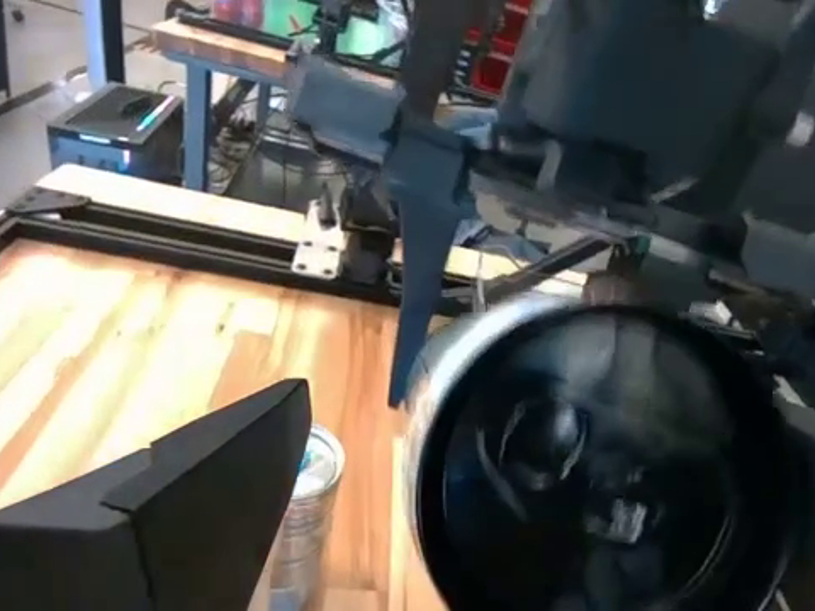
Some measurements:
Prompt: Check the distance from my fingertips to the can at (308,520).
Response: Roughly 22.1 centimetres

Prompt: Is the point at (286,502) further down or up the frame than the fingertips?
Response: Down

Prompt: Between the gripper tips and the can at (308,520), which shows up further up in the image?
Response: The gripper tips

